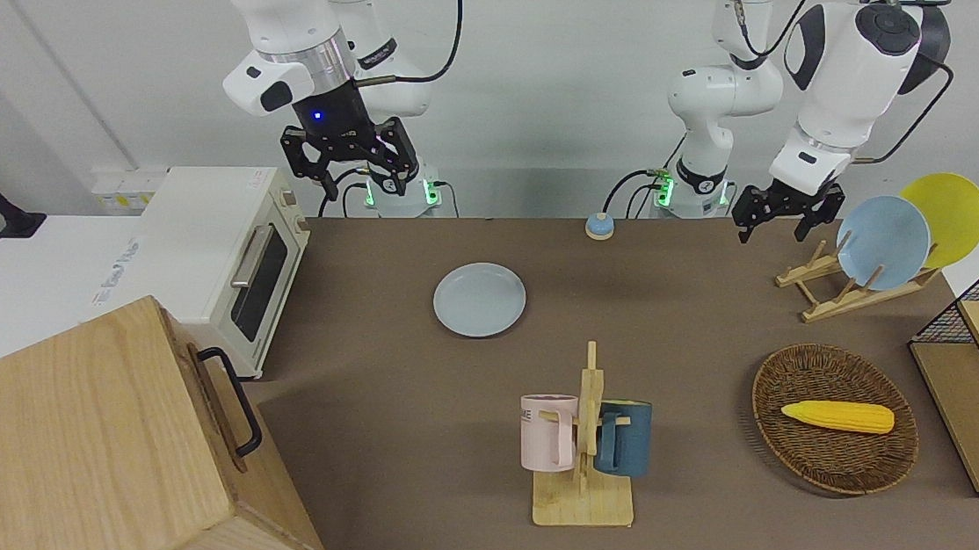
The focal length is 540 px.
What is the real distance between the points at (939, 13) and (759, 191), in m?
0.274
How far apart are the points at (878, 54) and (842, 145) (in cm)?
11.1
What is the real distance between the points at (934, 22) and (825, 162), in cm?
19.6
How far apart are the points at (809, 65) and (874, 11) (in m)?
0.087
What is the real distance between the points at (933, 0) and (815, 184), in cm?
27.0
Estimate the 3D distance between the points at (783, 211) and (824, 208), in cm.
9.1
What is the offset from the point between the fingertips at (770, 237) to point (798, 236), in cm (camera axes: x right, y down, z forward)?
4.3, -0.1, -0.4
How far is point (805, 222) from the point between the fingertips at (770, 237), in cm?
5.4
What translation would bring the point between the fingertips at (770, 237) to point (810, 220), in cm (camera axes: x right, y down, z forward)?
4.3, -2.0, -4.5
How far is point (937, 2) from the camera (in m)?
0.645
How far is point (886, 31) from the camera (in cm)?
55.7
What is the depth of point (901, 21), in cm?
56.2
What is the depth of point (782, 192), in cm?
75.6
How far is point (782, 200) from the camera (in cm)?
76.9
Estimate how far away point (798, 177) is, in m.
0.658
